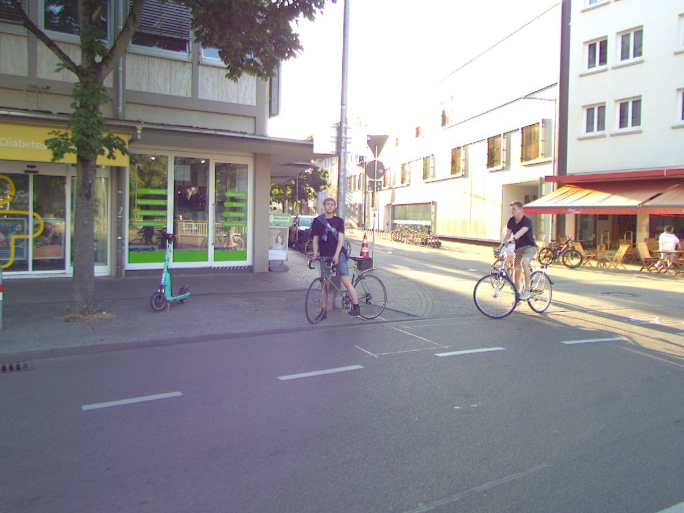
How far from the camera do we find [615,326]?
8367 millimetres

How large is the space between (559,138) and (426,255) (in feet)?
27.8

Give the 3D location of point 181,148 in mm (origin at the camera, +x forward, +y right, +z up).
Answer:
(12807, -3918, 2527)

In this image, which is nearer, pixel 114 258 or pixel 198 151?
pixel 114 258

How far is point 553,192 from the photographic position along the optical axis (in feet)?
81.5

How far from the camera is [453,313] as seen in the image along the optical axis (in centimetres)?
911

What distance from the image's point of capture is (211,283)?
465 inches

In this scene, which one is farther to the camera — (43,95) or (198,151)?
(198,151)

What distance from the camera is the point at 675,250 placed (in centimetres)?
1861

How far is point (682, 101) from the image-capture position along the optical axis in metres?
22.2

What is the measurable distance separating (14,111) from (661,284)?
15.3m

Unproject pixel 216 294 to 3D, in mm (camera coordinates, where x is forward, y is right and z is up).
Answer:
(10422, -2449, -711)

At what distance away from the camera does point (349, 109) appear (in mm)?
9514

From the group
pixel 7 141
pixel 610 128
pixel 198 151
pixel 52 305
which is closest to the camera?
pixel 52 305

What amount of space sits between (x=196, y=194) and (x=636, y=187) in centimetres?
1758

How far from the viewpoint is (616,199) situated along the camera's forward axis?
69.7ft

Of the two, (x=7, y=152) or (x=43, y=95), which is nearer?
(x=7, y=152)

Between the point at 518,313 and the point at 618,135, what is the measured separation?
18.4m

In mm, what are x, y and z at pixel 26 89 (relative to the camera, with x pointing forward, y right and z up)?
(10903, -6735, 3410)

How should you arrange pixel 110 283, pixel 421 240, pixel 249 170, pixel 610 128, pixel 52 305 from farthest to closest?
pixel 421 240 → pixel 610 128 → pixel 249 170 → pixel 110 283 → pixel 52 305

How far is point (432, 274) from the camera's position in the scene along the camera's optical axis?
16.1 meters

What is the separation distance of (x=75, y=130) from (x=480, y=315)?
6.71m

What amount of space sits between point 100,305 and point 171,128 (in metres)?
3.95
